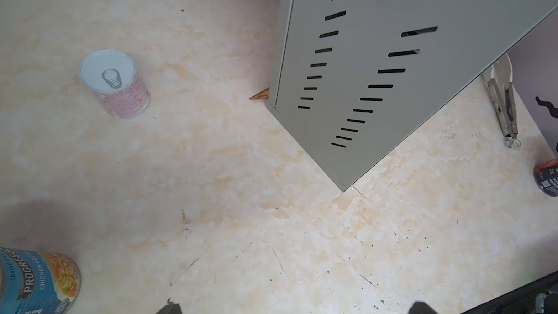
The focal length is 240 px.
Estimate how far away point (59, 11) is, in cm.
43.8
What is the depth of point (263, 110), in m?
0.452
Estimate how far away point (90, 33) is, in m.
0.435
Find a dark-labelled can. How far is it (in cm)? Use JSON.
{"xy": [12, 289], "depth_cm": 22.5}
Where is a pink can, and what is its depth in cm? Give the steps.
Position in the image: (108, 71)
Edge pixels: (98, 98), (135, 66)
Size in pixels = √((135 − 98)² + (98 − 66)²) = 49 px
Real size ≈ 6.9 cm
Distance = focal length × real size / size in pixels = 240 × 6.9 / 49 = 33.8 cm
